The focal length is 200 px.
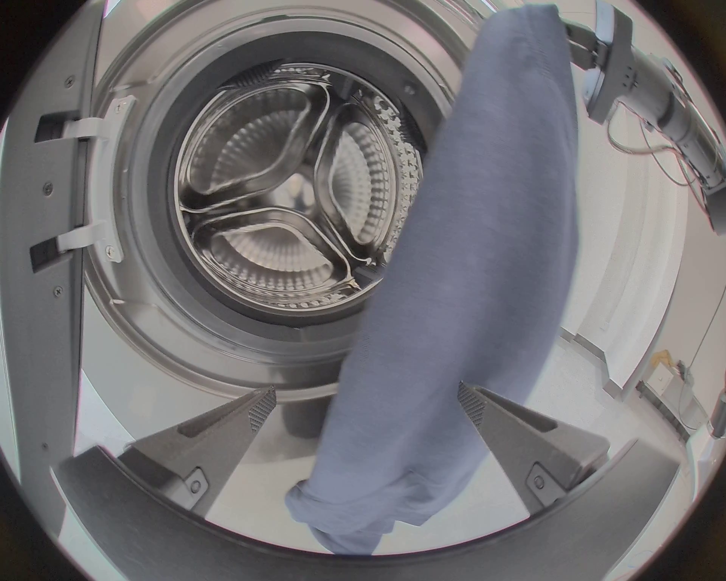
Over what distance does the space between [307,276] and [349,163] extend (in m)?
0.290

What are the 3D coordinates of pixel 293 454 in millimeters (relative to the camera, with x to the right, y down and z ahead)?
(-132, 319, 300)

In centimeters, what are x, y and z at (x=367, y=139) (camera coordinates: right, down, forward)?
(1.2, -34.9, 38.9)

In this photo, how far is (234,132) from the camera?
0.924 feet

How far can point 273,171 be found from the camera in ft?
1.090

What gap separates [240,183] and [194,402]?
381 millimetres

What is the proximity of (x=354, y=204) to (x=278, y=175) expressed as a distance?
0.614ft

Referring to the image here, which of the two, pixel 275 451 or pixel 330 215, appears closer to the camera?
pixel 275 451

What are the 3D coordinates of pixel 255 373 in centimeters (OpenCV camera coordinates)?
(-11.8, 9.2, 19.0)

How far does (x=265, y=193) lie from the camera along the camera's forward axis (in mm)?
348

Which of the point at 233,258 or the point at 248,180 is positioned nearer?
the point at 248,180

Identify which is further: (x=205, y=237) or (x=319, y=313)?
(x=205, y=237)

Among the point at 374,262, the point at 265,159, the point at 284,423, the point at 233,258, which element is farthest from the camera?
the point at 374,262

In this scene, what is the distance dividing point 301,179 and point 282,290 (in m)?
0.255

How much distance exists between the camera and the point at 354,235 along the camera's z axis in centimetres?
48.8

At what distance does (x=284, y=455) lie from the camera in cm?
29.0

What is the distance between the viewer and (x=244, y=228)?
373mm

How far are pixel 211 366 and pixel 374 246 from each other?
1.460ft

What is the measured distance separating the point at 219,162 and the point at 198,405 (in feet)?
1.383

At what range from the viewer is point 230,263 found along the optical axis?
39.5cm

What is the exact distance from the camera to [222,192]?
0.321 m

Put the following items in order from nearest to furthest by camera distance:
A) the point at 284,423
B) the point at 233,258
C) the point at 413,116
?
the point at 413,116 < the point at 284,423 < the point at 233,258

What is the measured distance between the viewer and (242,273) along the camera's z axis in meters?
0.410
